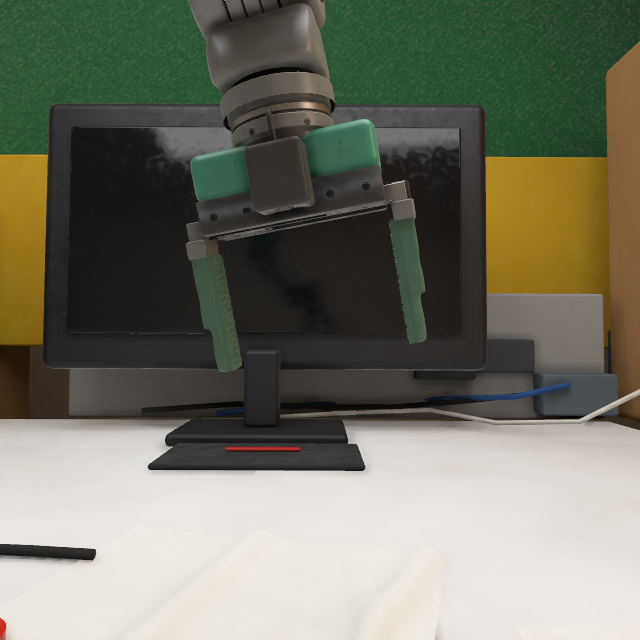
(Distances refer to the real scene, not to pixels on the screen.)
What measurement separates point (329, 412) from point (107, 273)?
0.688 metres

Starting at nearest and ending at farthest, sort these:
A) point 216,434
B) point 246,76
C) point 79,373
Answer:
point 246,76 → point 216,434 → point 79,373

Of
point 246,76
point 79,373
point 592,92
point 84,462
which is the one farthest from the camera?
point 592,92

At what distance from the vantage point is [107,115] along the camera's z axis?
132.1 centimetres

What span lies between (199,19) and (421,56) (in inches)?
79.47

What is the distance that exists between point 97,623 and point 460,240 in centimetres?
111.3

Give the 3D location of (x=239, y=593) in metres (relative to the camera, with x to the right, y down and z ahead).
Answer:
(-0.074, 0.250, 0.479)

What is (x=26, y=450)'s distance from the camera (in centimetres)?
109.8

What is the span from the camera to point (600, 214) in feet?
6.230

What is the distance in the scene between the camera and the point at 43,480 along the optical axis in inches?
34.00

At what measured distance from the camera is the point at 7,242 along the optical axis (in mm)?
1894

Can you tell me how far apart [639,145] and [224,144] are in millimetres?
1170

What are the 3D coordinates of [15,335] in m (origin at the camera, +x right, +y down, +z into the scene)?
(-1.094, 0.056, 1.880)

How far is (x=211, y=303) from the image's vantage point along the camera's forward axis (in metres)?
0.328

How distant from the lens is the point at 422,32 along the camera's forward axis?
2070 mm

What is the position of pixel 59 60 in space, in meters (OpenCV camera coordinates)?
(-1.028, -1.024, 2.064)

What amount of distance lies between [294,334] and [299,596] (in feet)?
2.809

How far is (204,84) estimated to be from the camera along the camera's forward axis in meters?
2.061

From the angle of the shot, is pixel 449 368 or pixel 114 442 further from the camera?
pixel 449 368

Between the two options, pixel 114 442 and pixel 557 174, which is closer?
pixel 114 442

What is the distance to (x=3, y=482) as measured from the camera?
2.790ft

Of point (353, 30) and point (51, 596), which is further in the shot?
point (353, 30)

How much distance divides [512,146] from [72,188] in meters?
1.602
